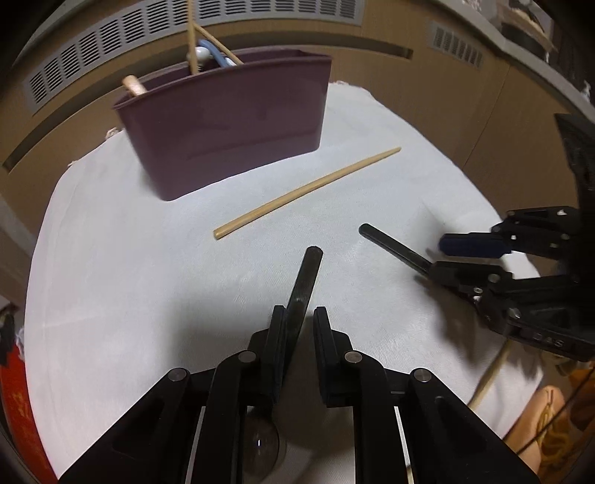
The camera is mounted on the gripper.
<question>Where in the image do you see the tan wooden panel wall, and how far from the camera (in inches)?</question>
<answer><427, 92>, 17 inches</answer>
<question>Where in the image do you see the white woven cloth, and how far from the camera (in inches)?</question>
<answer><129, 260>, 6 inches</answer>
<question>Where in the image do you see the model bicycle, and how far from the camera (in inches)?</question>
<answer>Not in this picture</answer>
